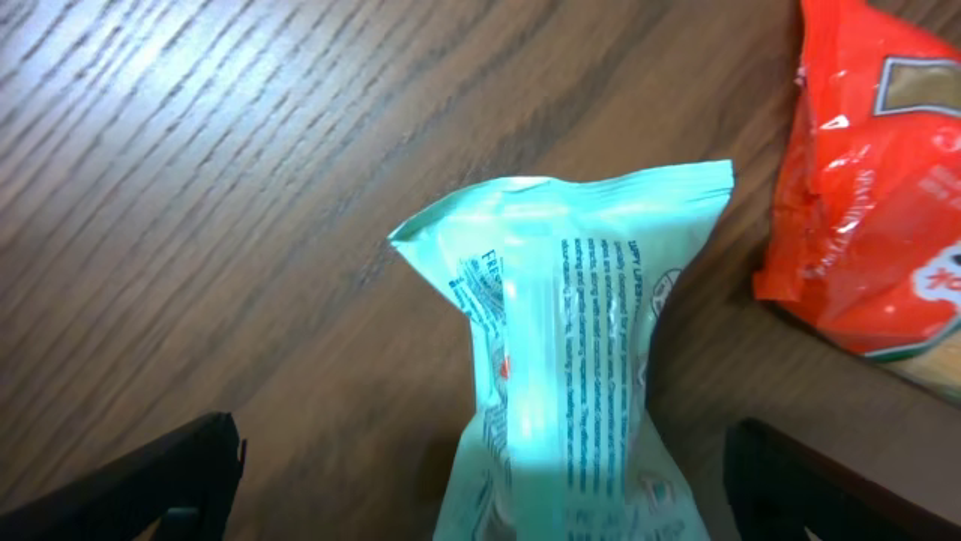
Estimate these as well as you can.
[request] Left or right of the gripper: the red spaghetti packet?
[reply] Right.
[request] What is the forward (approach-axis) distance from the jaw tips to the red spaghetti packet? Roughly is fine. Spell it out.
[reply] Two inches.
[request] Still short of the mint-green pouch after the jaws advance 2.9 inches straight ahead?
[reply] No.
